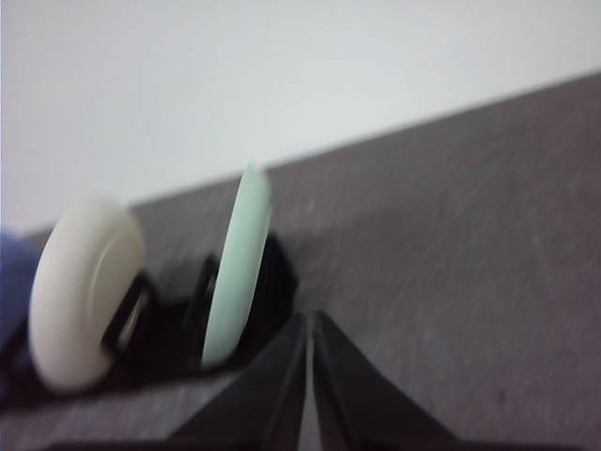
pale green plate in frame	Yes.
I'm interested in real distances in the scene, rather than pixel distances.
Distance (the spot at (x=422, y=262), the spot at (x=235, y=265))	23 cm.
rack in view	Yes.
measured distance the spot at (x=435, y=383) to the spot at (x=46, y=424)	40 cm.
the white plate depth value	38 cm.
